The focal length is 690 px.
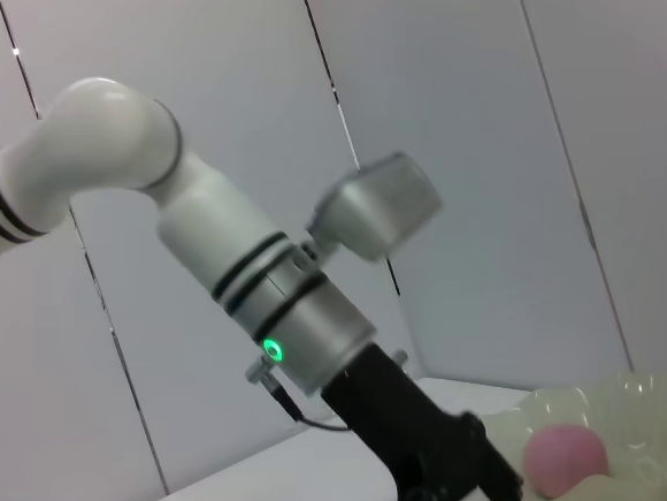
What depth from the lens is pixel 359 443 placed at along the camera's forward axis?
2.801 ft

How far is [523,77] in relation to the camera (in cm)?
70.6

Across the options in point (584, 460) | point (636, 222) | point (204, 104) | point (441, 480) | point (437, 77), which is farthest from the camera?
point (204, 104)

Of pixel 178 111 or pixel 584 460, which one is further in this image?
pixel 178 111

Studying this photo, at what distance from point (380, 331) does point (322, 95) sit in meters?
0.362

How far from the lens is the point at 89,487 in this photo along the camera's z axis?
2.874 ft

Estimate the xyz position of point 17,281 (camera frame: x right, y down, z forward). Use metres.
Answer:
(-0.386, 0.038, 0.864)

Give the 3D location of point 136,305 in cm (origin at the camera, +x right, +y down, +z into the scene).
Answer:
(-25.7, 7.2, 91.4)

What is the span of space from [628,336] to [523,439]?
0.161 meters

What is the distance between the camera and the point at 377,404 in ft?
1.360

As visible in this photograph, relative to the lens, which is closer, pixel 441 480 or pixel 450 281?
pixel 441 480

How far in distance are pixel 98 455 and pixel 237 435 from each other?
0.583ft

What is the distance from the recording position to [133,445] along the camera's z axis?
90.0 cm

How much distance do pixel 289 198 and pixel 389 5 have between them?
299 millimetres

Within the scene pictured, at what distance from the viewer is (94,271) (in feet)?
2.946

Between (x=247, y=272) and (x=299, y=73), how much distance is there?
654 millimetres

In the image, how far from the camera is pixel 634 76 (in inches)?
23.44

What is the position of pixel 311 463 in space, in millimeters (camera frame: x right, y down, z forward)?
(-27, 255, 837)

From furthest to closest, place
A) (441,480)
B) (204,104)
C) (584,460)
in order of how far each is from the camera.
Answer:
1. (204,104)
2. (584,460)
3. (441,480)

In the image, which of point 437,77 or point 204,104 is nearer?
point 437,77

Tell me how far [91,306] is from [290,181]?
32.0 centimetres

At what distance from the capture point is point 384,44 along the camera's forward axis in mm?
897

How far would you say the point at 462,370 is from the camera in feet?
3.177
